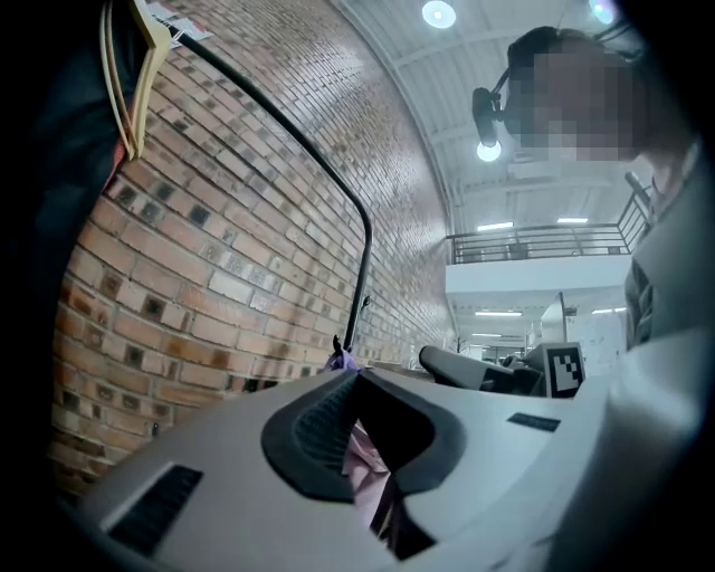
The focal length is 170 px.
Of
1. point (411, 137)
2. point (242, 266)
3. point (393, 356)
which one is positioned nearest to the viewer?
point (242, 266)

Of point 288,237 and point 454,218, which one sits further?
point 454,218

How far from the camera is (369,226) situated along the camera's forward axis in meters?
0.53

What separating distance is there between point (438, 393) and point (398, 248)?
1.31 m

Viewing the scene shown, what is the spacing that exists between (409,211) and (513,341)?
6399 mm

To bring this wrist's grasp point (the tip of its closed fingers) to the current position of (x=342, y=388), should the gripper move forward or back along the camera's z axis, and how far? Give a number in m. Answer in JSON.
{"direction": "back", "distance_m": 0.021}

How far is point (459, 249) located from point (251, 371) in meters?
4.56

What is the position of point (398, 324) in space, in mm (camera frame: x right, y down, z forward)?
(304, 305, 1274)

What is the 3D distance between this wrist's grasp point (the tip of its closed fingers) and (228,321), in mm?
446

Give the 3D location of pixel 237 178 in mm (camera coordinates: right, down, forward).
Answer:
(-356, -314, 381)

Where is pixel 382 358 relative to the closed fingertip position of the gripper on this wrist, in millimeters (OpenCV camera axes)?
(147, 427, 947)

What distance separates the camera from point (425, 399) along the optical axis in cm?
6.7

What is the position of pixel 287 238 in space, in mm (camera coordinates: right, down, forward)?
(-239, -158, 530)

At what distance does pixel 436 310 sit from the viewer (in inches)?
100.55

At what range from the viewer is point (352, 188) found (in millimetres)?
824

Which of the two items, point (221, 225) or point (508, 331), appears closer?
point (221, 225)

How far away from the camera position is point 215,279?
1.163 ft

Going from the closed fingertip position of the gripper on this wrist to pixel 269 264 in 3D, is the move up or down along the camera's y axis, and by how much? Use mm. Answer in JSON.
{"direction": "up", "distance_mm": 119}

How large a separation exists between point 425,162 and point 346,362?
3669 millimetres

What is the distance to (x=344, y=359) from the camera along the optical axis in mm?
362

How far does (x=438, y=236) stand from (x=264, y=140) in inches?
124.16

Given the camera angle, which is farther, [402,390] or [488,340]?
[488,340]

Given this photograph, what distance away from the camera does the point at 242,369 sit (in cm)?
39.6

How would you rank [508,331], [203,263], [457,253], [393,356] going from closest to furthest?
[203,263], [393,356], [457,253], [508,331]

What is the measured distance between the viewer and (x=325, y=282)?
2.196 ft

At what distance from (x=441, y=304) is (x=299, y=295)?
305.0cm

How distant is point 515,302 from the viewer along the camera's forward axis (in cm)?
315.3
